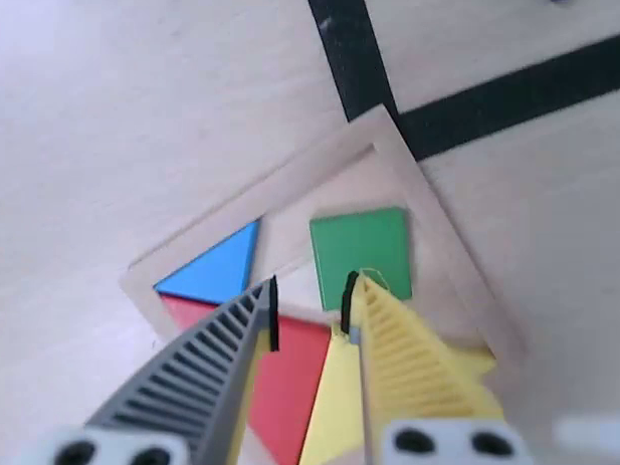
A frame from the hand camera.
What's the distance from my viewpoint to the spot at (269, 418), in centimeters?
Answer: It's roughly 20.0cm from the lens.
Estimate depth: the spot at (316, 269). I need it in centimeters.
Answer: 18.6cm or so.
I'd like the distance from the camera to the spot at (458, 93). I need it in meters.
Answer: 0.170m.
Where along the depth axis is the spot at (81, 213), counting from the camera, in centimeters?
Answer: The spot at (81, 213) sits about 17.9cm away.
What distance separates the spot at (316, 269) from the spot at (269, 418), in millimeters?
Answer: Best guess: 70mm.
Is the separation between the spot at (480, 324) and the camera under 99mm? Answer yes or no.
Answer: No
